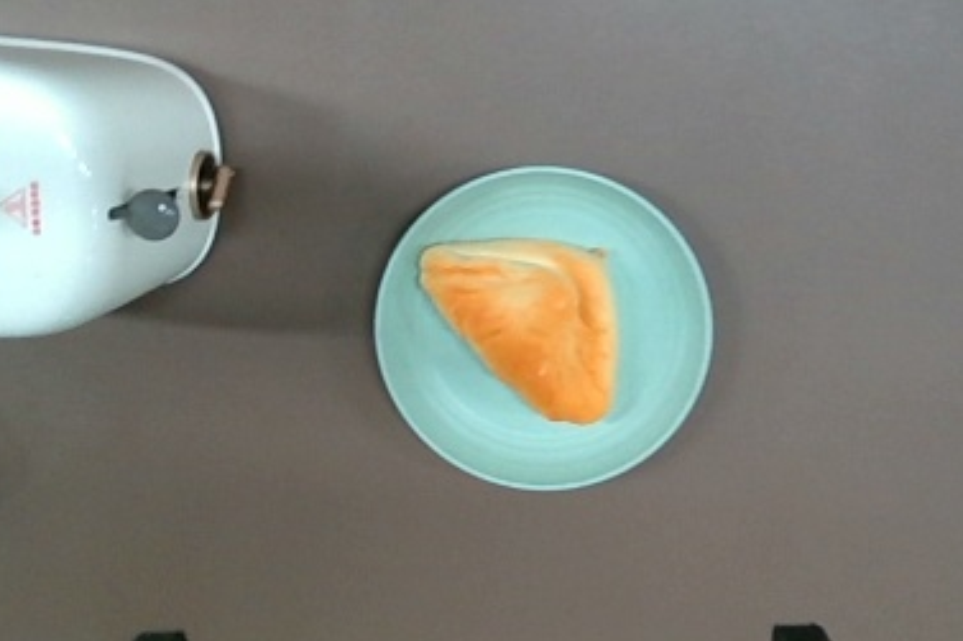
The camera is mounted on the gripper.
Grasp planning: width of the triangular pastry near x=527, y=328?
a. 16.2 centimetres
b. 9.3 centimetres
b
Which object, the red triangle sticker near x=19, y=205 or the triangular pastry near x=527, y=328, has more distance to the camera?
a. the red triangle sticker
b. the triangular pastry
b
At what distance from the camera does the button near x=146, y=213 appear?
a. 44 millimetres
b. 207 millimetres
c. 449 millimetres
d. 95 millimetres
c
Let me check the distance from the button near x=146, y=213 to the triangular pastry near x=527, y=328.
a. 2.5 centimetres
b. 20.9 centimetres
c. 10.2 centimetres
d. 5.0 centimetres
b
